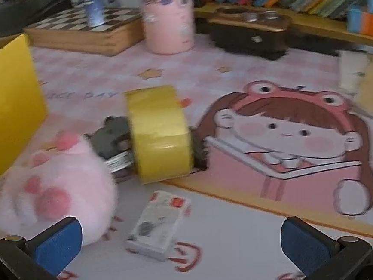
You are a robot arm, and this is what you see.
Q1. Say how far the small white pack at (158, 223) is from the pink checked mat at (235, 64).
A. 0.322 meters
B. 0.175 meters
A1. A

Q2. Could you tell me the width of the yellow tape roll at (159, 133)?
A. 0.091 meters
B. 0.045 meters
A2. B

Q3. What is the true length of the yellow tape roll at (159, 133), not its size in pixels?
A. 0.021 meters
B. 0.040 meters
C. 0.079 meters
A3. C

